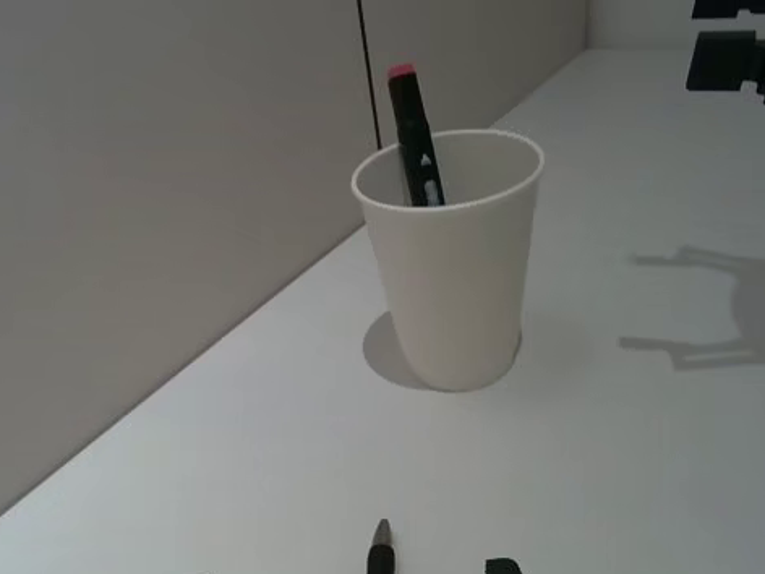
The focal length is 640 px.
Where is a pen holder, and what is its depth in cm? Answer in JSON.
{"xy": [453, 258], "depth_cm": 28.5}
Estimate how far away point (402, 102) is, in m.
0.315
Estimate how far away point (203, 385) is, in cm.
38.6
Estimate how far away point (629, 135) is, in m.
0.565
